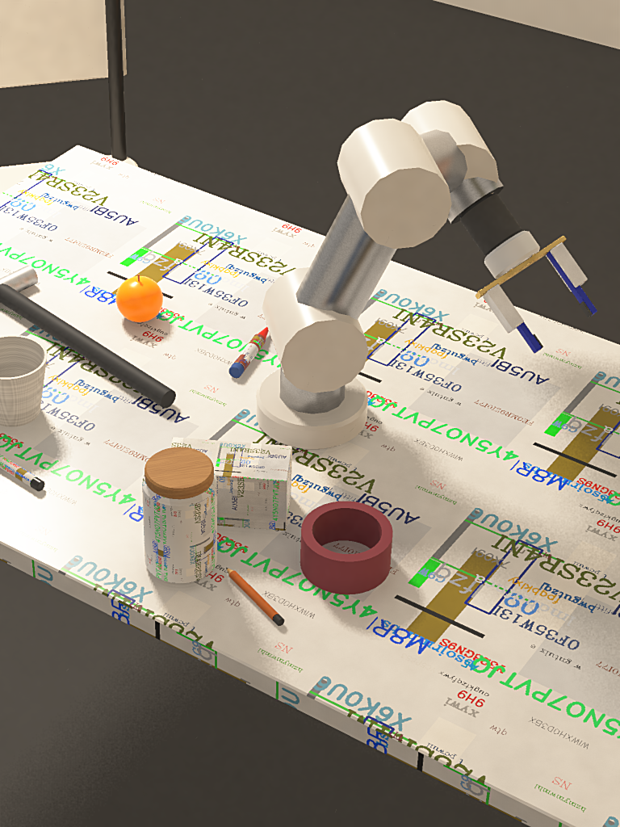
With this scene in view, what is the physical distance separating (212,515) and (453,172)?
1.685 ft

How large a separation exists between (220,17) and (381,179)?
3.12 m

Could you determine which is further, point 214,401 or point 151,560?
point 214,401

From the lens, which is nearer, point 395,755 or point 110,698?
point 395,755

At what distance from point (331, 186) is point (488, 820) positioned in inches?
74.66

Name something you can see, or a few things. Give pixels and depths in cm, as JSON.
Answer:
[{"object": "jar", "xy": [180, 514], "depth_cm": 188.8}, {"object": "pen", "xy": [256, 598], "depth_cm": 192.9}]

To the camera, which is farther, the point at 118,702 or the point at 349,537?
the point at 118,702

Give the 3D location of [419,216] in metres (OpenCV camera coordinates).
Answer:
(0.120, -0.216, 1.986)

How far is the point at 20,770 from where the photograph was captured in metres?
2.80

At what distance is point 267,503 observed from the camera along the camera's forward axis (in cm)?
200.6

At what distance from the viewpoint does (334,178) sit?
426.4cm

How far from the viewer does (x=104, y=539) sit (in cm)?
201.0

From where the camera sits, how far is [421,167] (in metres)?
1.95

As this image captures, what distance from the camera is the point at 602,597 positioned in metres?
1.96

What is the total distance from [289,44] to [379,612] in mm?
3132

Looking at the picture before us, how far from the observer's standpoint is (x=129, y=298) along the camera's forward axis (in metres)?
2.31

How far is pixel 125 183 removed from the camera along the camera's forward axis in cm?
262.4

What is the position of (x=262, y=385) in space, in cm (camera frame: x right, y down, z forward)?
(-5.7, -3.4, 218.6)
